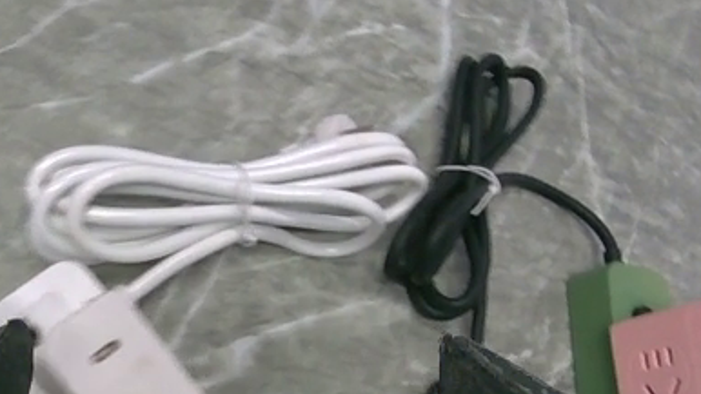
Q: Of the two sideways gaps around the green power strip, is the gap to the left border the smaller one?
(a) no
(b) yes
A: (a) no
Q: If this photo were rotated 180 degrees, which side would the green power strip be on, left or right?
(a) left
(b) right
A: (a) left
